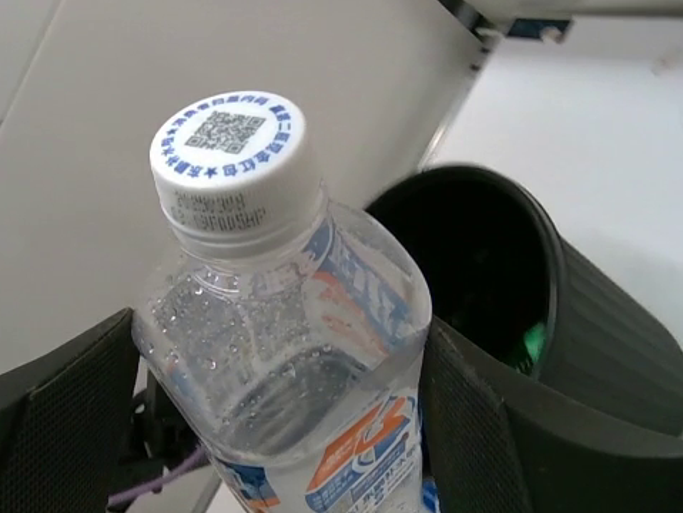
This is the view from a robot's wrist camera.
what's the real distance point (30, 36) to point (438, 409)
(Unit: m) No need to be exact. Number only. 0.68
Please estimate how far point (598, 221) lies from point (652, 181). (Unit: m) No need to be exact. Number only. 0.07
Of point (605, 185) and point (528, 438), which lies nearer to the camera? point (528, 438)
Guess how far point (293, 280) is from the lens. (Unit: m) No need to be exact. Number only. 0.12
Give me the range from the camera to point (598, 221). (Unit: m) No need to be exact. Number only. 0.63
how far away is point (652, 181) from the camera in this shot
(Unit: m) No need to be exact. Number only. 0.60
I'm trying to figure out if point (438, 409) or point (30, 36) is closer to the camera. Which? point (438, 409)
